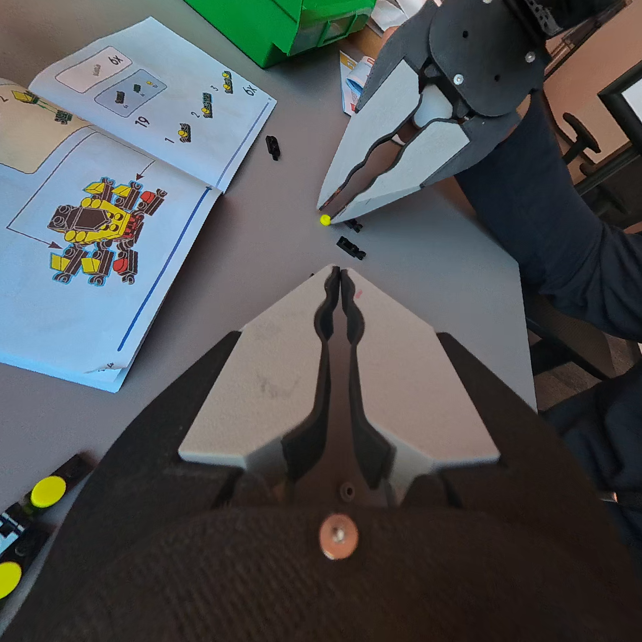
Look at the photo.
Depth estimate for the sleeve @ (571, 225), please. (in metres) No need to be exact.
approximately 0.33m
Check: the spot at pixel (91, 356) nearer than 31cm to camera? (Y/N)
Y
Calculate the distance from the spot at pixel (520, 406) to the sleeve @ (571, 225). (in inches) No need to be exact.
approximately 14in
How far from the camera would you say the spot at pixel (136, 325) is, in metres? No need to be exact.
approximately 0.14m
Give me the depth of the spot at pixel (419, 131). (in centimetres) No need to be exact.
approximately 20cm
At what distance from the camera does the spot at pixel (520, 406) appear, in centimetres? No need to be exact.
approximately 7cm
